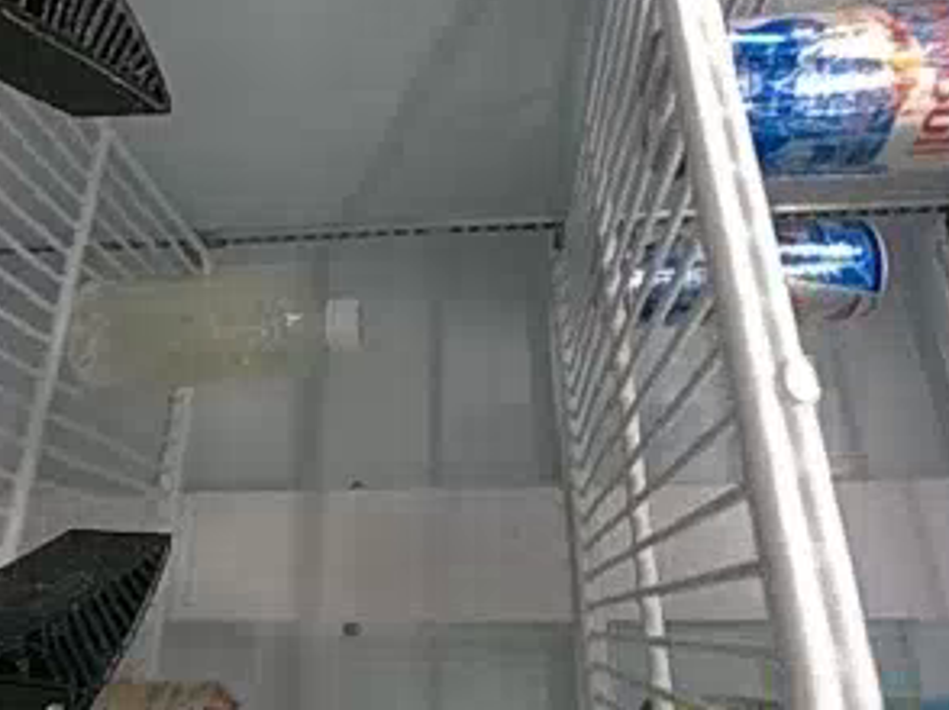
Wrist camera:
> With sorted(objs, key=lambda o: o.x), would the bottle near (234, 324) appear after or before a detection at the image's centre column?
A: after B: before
B: before
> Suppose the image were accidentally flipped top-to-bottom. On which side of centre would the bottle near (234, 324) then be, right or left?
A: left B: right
A: left
